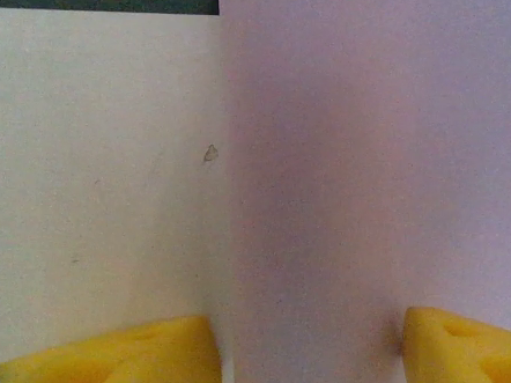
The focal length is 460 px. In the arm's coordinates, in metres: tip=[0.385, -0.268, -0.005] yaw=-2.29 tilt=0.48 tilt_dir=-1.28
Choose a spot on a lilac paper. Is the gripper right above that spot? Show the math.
Lilac paper: at (409, 22)
Going straight down, the gripper lands at: (297, 328)
Gap right in the picture ≈ 0.019 m
Gap up in the picture ≈ 0.060 m
Picture right, in the arm's axes = (cos(yaw), sin(yaw)) = (cos(-2.29), sin(-2.29)) = (-0.659, -0.752)
Picture up, in the arm's axes = (-sin(yaw), cos(yaw)) = (0.752, -0.659)
Move = gap right · picture right + gap up · picture up = 0.019 · (-0.659, -0.752) + 0.060 · (0.752, -0.659) = (0.033, -0.054) m
New position = tip + move = (0.385, -0.268) + (0.033, -0.054) = (0.418, -0.322) m
Length of the move = √(0.033² + (-0.054)²) = 0.063 m
Lined up (within 0.02 m)? 0.063 ≥ 0.02, so no
